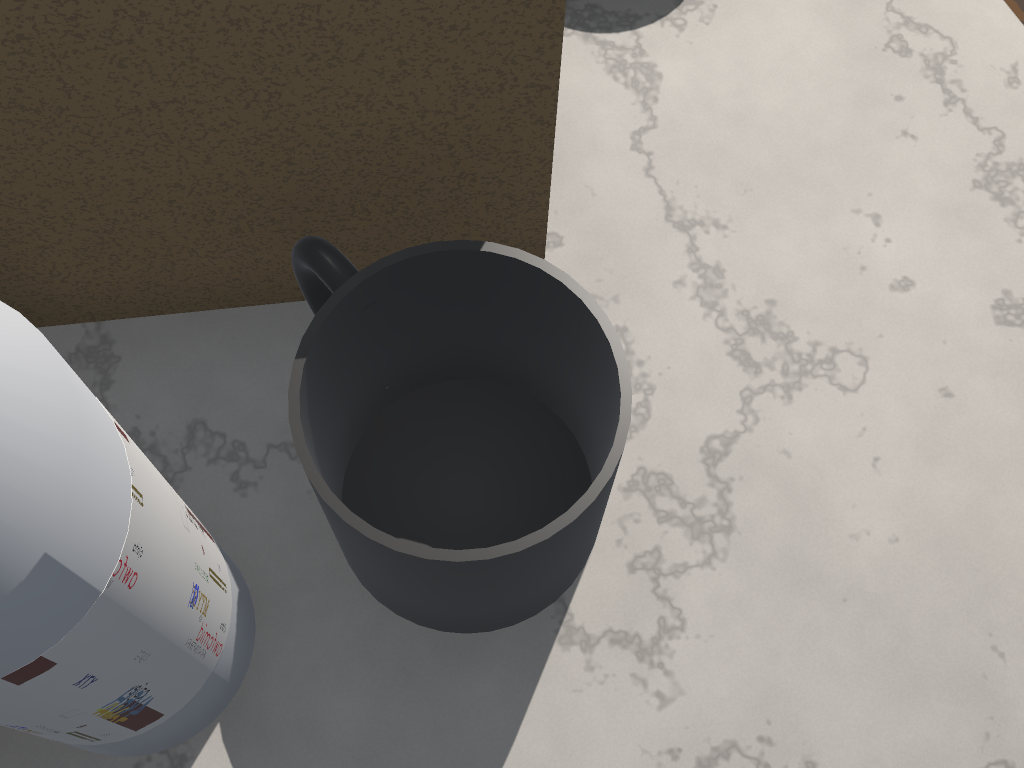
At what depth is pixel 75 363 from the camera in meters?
0.441

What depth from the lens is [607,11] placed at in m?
0.499

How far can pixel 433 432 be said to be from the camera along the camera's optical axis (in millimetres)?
429

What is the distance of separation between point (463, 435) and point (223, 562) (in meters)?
0.097

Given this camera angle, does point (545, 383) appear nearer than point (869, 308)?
Yes

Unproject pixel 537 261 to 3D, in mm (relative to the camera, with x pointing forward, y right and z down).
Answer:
(344, 7, -34)

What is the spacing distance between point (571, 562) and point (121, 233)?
0.570 ft

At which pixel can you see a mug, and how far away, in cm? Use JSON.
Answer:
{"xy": [458, 425], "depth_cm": 43.0}

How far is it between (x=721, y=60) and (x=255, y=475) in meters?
0.242

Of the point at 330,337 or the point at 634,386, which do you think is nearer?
the point at 330,337

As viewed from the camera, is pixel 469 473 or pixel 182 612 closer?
pixel 182 612

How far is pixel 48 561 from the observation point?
0.758 feet

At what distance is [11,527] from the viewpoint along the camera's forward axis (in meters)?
0.220

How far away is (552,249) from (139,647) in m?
0.223

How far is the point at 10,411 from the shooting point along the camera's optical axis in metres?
0.220

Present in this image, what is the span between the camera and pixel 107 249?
400 mm

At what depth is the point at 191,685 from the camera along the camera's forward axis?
1.154 ft

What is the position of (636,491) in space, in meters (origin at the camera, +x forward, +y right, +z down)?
(0.427, 0.043, 0.037)
